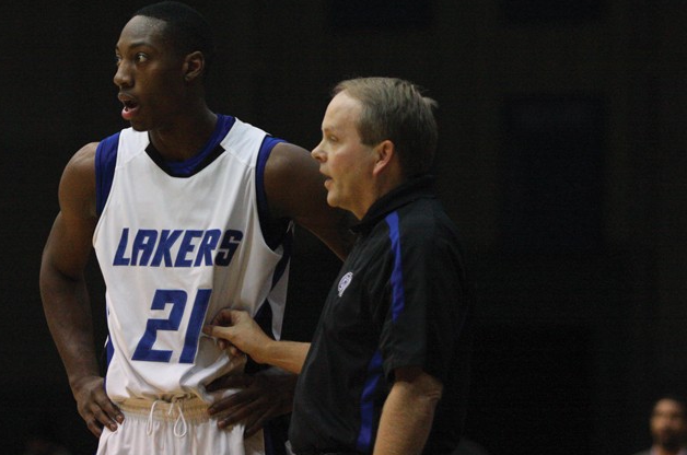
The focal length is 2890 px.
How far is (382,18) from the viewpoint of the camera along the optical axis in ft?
61.4

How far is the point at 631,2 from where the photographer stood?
18.9m

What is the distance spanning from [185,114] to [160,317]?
0.48 metres

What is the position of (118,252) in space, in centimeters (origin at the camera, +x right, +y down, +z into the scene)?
(-50, 5, 640)

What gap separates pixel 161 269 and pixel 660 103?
12.9 meters

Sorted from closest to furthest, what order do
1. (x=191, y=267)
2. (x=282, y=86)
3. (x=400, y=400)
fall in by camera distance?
(x=400, y=400) → (x=191, y=267) → (x=282, y=86)

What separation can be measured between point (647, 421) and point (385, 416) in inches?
545

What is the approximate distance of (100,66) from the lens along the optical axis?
18.8m

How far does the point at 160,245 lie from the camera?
6.33 metres

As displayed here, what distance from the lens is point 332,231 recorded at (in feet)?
21.4

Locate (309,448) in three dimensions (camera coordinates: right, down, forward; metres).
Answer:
(-0.06, 0.42, 5.44)

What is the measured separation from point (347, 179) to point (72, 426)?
45.1 feet

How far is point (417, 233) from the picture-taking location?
17.3 ft

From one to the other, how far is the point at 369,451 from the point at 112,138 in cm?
164

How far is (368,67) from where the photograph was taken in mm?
18359

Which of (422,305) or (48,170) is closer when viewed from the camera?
(422,305)

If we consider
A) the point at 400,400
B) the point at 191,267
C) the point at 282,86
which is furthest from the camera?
the point at 282,86

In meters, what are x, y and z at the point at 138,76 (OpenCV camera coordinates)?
(-0.44, -0.33, 6.26)

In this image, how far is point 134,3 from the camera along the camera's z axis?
18.6 meters

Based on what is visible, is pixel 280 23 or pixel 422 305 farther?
pixel 280 23

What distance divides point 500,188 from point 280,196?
12.6m

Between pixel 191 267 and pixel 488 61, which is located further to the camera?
pixel 488 61

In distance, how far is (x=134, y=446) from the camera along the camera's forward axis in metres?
6.34
